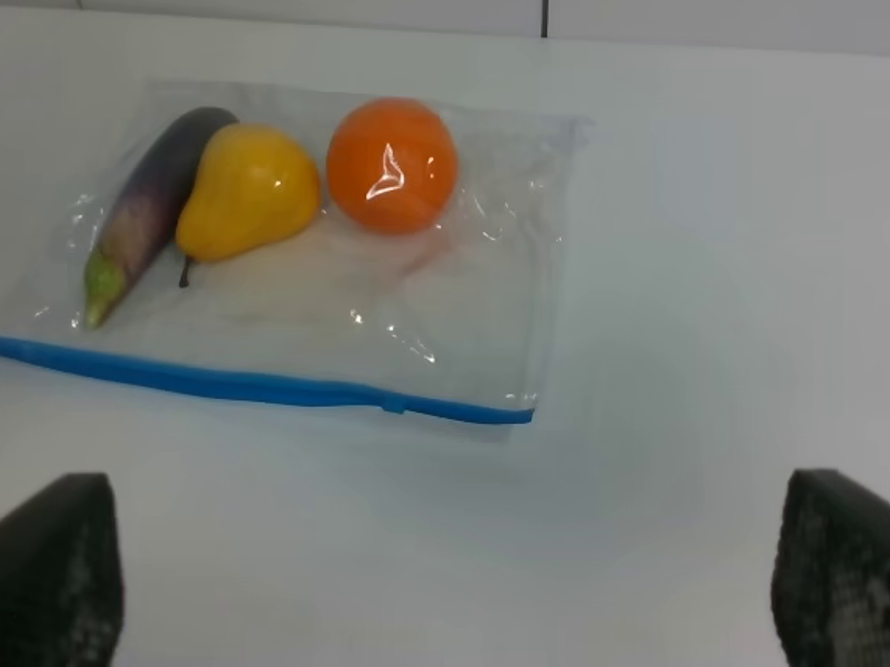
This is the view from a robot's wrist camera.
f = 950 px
Q1. In order to align with the blue zipper strip, should the arm translate left or right?
[A] left [B] right
A1. [A]

Q2. How deep is the bag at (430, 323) relative to the fingertips, in the gripper's pointing direction?
[A] 365 mm [B] 184 mm [C] 725 mm [D] 93 mm
A2. [A]

Q3. Is the yellow fruit leftward or rightward of the gripper?
[A] left [B] right
A3. [A]

Q4. Should the hand be moved left or right to match up with the purple eggplant?
[A] right [B] left
A4. [B]

Q5. Suppose you drive the end effector forward by 700 mm. Would you still come up short of the yellow fruit?
[A] No [B] Yes
A5. [A]

